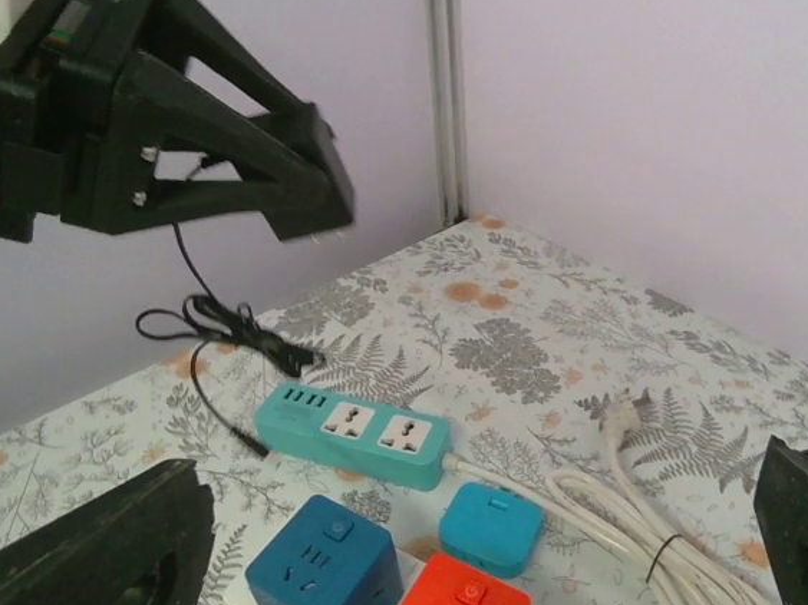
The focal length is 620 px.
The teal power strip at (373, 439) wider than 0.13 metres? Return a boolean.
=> False
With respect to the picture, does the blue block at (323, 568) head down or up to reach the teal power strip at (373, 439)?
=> up
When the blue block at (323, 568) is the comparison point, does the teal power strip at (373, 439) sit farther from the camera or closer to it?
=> farther
